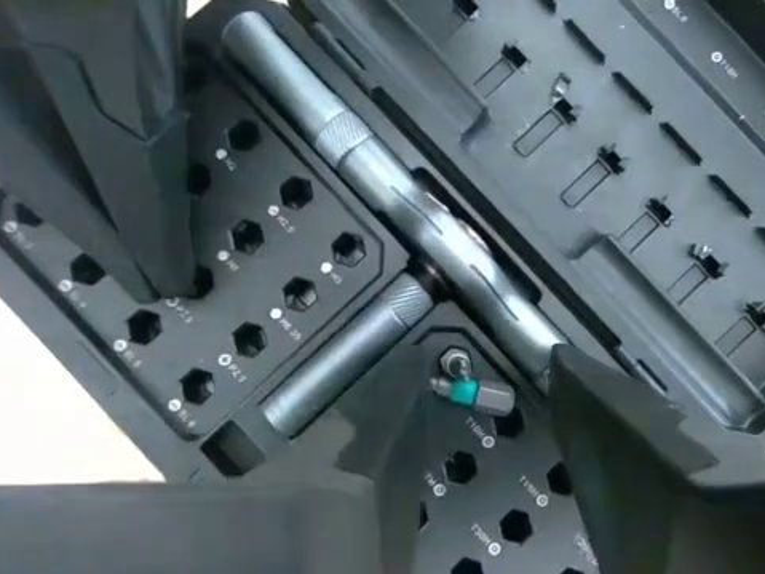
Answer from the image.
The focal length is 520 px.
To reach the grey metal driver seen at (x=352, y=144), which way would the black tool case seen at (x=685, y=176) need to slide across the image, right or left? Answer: left
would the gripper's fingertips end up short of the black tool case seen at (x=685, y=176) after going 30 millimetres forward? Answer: yes
